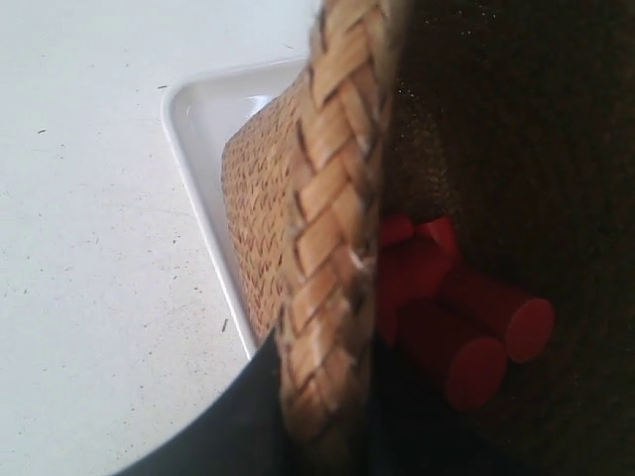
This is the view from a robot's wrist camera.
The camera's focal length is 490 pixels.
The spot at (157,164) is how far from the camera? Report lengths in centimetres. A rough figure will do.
33

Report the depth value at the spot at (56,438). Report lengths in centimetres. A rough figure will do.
27

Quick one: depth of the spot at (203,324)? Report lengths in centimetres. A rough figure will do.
31

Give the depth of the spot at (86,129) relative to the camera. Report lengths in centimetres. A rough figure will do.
33

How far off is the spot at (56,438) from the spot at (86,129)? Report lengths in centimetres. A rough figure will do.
19

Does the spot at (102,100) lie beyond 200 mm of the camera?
yes

